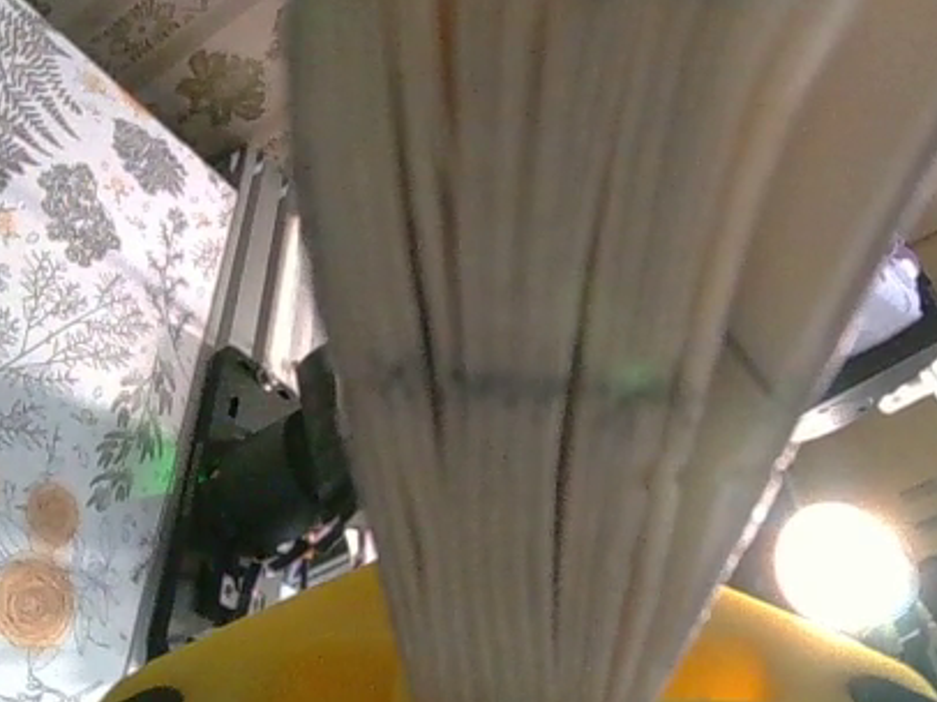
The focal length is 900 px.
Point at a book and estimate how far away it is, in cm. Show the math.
Location: (624, 105)
Edges: (294, 145), (797, 414)
Span in the image = sqrt((797 - 294)^2 + (414 - 145)^2) = 570 px
Physical span: about 3.6 cm
Distance from the camera = focal length * physical span / span in the image = 900 * 3.6 / 570 = 5.7 cm
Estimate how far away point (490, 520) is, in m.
0.057
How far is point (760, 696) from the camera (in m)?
0.066
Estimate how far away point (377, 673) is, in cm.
7.1
